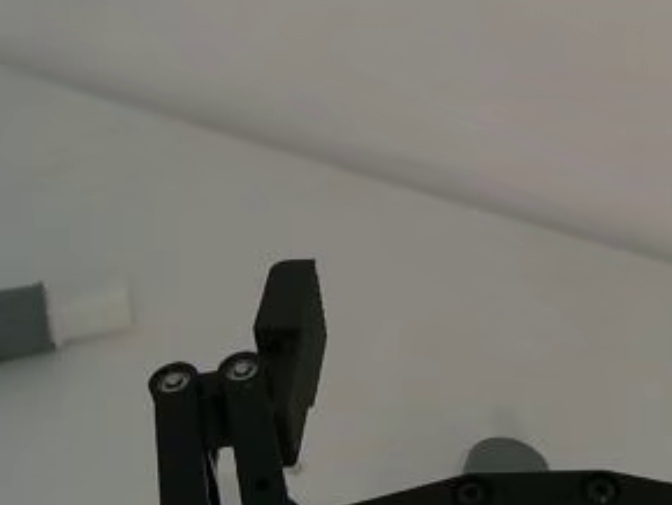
Camera distance of the spot at [478, 281]?
a. 0.37 m
b. 0.22 m
Answer: a.
Depth of the spot at [592, 45] from the viewer?
a. 0.19 m
b. 0.36 m
Answer: b.
Estimate the distance from the camera to the spot at [374, 327].
a. 0.54 m
b. 0.35 m
c. 1.32 m
d. 0.85 m
Answer: b.
Tell me how far into the scene the spot at [631, 38] sits, measured from the camera.
a. 0.17 m
b. 1.50 m
c. 0.73 m
d. 0.35 m
Answer: d.
How far off is the spot at [397, 3] from whoever took this picture?
a. 0.40 m
b. 0.18 m
c. 0.87 m
Answer: a.
Which object, the spot at [82, 297] or the spot at [1, 167], has more distance to the camera?
a. the spot at [1, 167]
b. the spot at [82, 297]
Answer: a.
Estimate the distance that separates the spot at [397, 3] and the spot at [478, 281].
a. 0.06 m
b. 0.13 m
c. 0.19 m
d. 0.09 m
Answer: b.
How far is the spot at [374, 327] away from the spot at [631, 38]?
a. 0.34 m
b. 0.07 m
c. 0.16 m
Answer: c.
